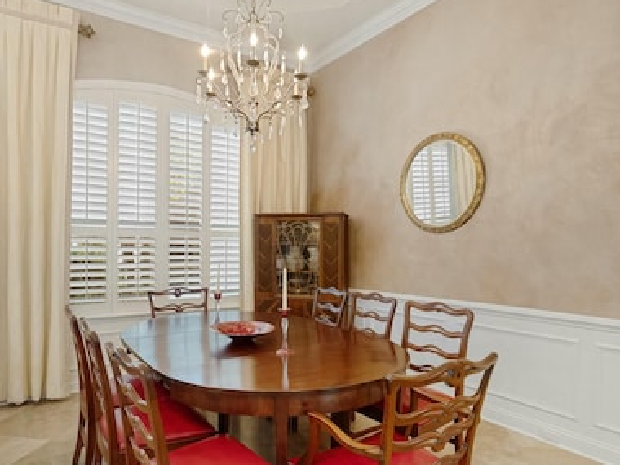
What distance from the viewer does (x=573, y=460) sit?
8.84 feet

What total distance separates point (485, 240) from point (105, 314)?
3.23m

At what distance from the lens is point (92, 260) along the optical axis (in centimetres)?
369

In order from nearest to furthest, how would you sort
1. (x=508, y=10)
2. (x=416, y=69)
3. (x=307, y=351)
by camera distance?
(x=307, y=351), (x=508, y=10), (x=416, y=69)

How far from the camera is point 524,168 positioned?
3.10 m

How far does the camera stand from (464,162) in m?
3.45

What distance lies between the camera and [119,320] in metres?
3.81

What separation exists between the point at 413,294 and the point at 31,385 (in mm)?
3209

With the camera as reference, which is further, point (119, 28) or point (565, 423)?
point (119, 28)

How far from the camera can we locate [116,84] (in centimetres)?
384

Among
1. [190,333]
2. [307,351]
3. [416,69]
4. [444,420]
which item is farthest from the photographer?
[416,69]

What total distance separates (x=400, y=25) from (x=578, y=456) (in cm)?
362

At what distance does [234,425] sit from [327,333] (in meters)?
1.26

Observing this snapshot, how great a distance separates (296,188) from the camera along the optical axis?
4.85 meters

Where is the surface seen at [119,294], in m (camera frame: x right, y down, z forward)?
(-1.74, 0.57, 3.82)

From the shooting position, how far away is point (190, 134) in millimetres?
4231

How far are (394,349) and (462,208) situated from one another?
1669mm

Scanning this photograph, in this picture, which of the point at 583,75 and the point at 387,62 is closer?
the point at 583,75

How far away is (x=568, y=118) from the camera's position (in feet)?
9.49

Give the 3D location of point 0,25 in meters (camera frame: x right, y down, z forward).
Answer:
(-2.37, -1.57, 3.24)

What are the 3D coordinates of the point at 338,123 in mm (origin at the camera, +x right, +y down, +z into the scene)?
(286, -1157, 4702)

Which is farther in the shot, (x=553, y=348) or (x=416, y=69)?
(x=416, y=69)

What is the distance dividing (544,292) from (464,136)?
4.30 feet
